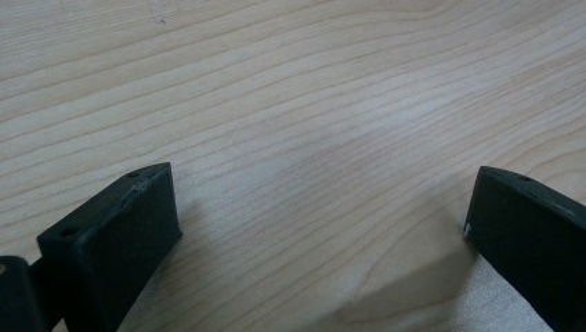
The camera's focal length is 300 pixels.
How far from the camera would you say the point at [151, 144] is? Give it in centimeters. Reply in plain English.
The point at [151, 144] has a depth from the camera of 11.2 centimetres.
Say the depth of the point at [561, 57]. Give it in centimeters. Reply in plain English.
Along the camera's viewing axis, the point at [561, 57] is 13.0 centimetres out.
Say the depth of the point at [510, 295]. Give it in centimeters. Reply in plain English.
The estimated depth of the point at [510, 295] from the camera is 9.0 centimetres.
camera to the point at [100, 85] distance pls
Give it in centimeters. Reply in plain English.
The point at [100, 85] has a depth from the camera of 12.3 centimetres.
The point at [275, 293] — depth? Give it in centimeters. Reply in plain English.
The distance between the lens and the point at [275, 293] is 9.1 centimetres.
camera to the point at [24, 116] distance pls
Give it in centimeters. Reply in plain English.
By my estimate, the point at [24, 116] is 11.6 centimetres from the camera.
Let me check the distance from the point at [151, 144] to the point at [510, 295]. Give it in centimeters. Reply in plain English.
The distance from the point at [151, 144] to the point at [510, 295] is 13.0 centimetres.
